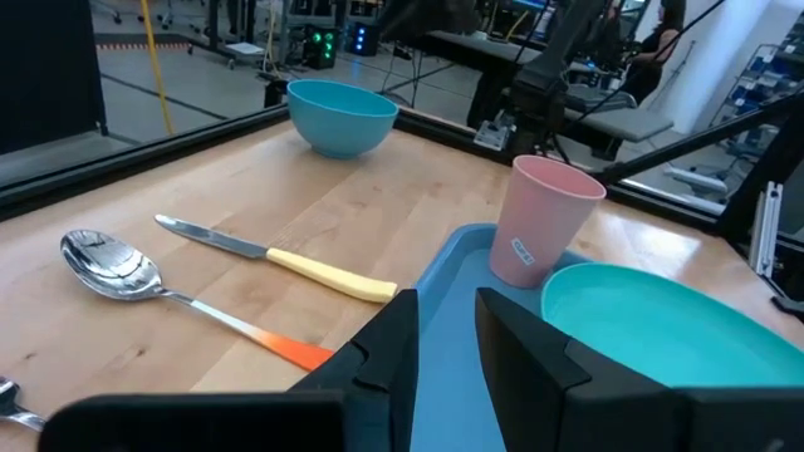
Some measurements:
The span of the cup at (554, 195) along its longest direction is 4.9 in.
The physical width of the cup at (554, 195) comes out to 2.6 in.
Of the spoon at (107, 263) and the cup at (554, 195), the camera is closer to the spoon.
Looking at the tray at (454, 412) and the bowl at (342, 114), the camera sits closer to the tray.
